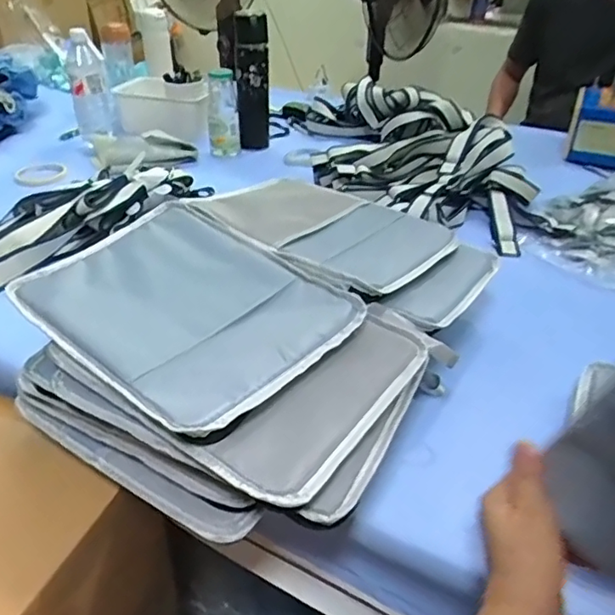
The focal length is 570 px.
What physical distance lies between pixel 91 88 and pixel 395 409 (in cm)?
103.4

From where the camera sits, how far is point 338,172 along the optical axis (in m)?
1.047

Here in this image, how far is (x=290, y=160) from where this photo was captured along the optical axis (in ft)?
4.076

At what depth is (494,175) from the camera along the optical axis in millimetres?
993

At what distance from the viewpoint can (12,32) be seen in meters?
1.935

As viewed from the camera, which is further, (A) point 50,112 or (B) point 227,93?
(A) point 50,112

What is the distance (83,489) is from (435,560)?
1.011 feet

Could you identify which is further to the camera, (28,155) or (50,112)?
(50,112)

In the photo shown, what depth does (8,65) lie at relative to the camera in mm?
1275

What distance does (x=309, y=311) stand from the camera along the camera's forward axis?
534mm

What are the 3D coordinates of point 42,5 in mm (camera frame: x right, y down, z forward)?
(-917, -1047, 1974)

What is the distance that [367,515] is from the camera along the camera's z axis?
0.462 m

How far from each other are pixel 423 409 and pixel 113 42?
4.072 ft

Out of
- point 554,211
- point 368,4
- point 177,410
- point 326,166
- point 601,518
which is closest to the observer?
point 601,518

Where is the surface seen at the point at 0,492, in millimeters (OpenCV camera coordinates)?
(-277, 167, 514)

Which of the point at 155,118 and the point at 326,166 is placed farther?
the point at 155,118

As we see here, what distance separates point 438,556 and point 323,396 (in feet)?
0.507

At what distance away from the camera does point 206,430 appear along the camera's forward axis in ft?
1.374

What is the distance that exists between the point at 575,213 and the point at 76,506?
810 mm

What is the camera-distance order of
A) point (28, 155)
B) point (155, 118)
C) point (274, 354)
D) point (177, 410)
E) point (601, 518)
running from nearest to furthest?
point (601, 518) → point (177, 410) → point (274, 354) → point (28, 155) → point (155, 118)

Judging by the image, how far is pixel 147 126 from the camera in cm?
133.3

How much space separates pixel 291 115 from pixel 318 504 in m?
1.203

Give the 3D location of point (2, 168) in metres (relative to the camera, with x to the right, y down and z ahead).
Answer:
(-0.593, -0.270, 1.108)
